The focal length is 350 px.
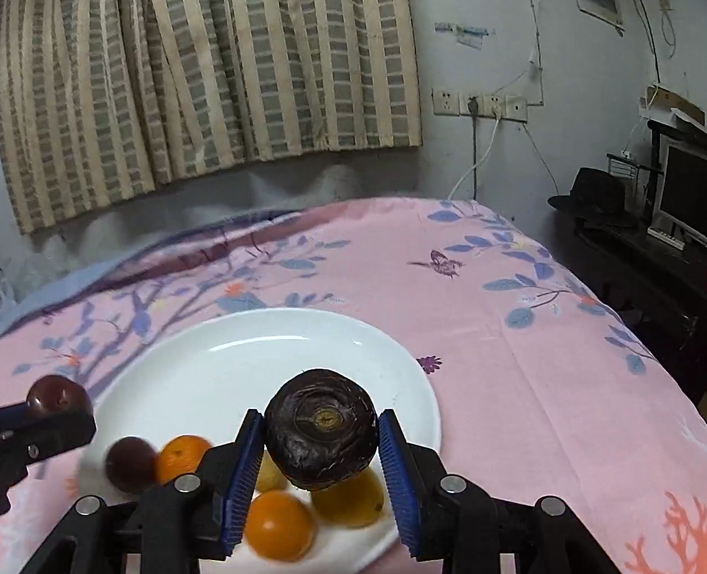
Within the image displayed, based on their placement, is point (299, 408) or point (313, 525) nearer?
point (299, 408)

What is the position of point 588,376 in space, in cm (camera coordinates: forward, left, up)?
(23.3, -19.9, -6.7)

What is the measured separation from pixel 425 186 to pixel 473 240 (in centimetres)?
62.2

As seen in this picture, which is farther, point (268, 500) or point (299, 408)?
point (268, 500)

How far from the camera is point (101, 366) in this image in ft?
0.984

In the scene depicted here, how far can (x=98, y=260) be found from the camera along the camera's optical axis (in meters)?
1.018

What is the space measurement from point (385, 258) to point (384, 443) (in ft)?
1.221

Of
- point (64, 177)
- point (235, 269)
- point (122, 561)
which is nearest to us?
point (122, 561)

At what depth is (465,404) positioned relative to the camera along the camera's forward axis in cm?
23.3

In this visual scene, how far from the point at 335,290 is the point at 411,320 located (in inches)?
4.18

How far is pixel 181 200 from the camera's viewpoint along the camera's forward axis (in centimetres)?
98.6

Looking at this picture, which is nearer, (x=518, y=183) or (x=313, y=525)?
(x=313, y=525)

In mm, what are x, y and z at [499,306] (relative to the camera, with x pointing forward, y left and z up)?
(332, -150, -17)

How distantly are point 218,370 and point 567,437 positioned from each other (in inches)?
11.37

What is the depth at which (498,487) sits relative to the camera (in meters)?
0.171

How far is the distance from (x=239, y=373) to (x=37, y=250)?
135.1 cm

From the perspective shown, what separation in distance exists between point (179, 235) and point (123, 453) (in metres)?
0.394

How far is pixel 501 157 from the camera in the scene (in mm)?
1026

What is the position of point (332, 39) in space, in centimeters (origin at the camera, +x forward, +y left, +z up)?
(70.8, 3.5, 63.2)

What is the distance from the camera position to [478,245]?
476 mm

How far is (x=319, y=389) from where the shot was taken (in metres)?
0.121

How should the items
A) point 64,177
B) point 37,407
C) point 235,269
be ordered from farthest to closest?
point 64,177, point 235,269, point 37,407

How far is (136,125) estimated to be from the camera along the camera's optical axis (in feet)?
2.364
